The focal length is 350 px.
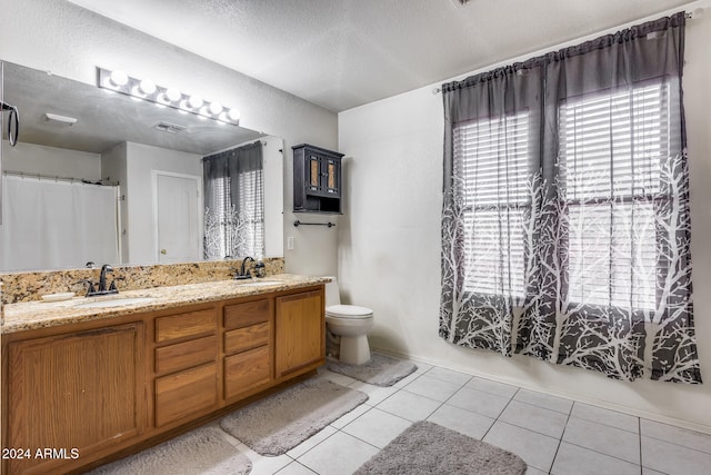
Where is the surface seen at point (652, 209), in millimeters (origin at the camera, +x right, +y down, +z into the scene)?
(1766, -165, 2068)

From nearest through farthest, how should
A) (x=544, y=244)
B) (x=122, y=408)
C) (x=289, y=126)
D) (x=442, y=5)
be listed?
(x=122, y=408) → (x=442, y=5) → (x=544, y=244) → (x=289, y=126)

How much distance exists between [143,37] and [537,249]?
2.95 m

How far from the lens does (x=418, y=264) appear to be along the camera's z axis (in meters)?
3.10

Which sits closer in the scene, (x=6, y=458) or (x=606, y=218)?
(x=6, y=458)

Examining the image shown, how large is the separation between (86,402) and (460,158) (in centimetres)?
276

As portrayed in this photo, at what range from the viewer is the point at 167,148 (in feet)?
7.99

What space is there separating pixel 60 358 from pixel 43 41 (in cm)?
164

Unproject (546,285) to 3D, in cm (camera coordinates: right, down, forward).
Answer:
(131, 33, 239)

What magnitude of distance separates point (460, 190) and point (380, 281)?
1.15 metres

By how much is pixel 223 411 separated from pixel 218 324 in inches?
22.9

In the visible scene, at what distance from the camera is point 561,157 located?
7.68 feet

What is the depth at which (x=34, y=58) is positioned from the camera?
182 cm

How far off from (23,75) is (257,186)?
1.49 metres

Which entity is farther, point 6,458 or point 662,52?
point 662,52

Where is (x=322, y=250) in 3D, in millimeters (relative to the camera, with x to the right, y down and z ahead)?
(-329, 134, 3492)

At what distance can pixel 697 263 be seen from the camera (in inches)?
78.9

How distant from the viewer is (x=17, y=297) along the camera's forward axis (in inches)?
70.5

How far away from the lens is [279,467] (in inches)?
67.1

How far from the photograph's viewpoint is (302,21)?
2117mm

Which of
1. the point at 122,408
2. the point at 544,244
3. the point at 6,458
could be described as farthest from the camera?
the point at 544,244

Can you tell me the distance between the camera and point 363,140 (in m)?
3.45
